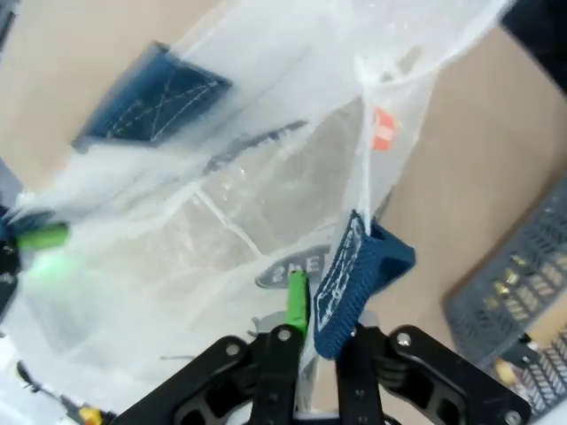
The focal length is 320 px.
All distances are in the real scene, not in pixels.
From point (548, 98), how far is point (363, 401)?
42.8 cm

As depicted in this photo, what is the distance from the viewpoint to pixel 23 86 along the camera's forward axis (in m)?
0.377

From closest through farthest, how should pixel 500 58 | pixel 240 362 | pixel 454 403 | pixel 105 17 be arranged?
1. pixel 454 403
2. pixel 240 362
3. pixel 500 58
4. pixel 105 17

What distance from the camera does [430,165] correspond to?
33.8 centimetres

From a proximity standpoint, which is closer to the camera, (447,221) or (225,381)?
(225,381)

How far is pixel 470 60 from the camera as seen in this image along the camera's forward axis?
291mm

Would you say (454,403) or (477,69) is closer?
(454,403)

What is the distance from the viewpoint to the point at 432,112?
1.045ft

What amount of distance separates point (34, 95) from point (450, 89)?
0.606 metres

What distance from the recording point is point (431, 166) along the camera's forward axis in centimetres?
33.8

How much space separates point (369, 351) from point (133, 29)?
437 mm

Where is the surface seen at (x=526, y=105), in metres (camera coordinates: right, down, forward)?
(0.297, -0.138, 0.293)

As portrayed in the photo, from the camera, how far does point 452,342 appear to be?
40.0 cm

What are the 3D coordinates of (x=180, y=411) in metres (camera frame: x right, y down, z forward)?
(-0.029, 0.054, 0.074)

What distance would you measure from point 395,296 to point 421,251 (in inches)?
2.77

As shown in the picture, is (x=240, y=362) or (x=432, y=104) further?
(x=432, y=104)

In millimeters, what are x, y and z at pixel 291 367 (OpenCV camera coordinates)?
(2, 44, 89)

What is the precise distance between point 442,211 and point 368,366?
0.318m

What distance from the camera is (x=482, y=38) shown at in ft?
0.914

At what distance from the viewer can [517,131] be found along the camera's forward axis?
305 mm

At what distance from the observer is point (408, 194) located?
1.156 feet

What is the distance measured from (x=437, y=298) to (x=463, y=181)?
0.524ft

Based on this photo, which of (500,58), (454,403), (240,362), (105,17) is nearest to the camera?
(454,403)
